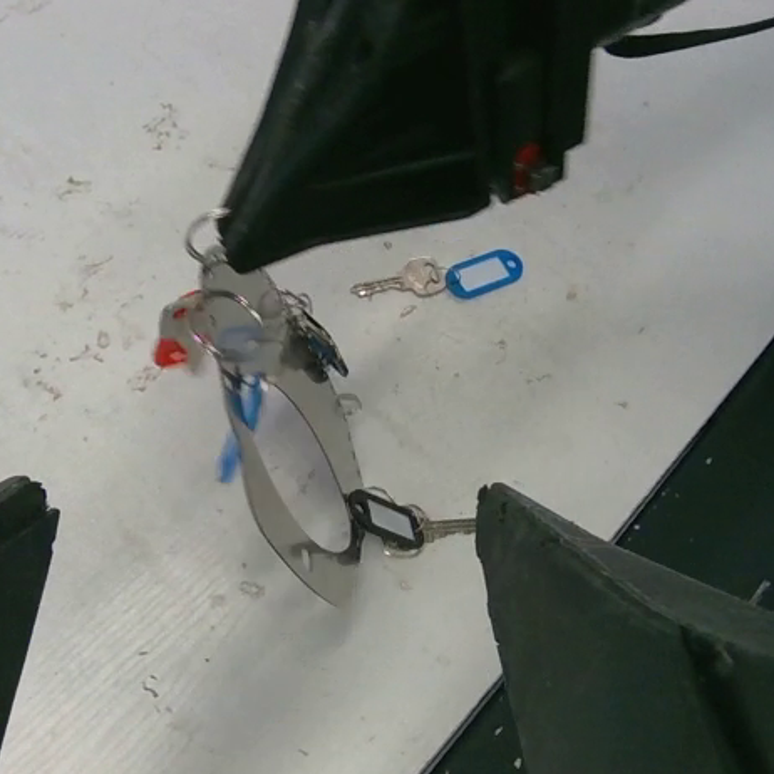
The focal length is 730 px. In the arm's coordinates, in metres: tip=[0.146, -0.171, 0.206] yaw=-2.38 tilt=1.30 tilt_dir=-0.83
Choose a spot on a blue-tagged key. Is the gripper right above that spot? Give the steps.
Blue-tagged key: pixel (488, 272)
Spot straight below the gripper: (247, 623)
Gap right in the picture ≈ 0.132 m
Gap up in the picture ≈ 0.195 m
Picture right, in the arm's axes = (cos(yaw), sin(yaw)) = (cos(-2.38), sin(-2.38)) = (-0.724, -0.690)
Picture up, in the arm's axes = (-sin(yaw), cos(yaw)) = (0.690, -0.724)
Move = gap right × picture right + gap up × picture up = 0.132 × (-0.724, -0.690) + 0.195 × (0.690, -0.724) = (0.039, -0.232) m
New position = tip + move = (0.146, -0.171) + (0.039, -0.232) = (0.185, -0.403) m
Distance to move = √(0.039² + (-0.232)²) = 0.235 m
Lined up (within 0.02 m)? 0.235 ≥ 0.02, so no
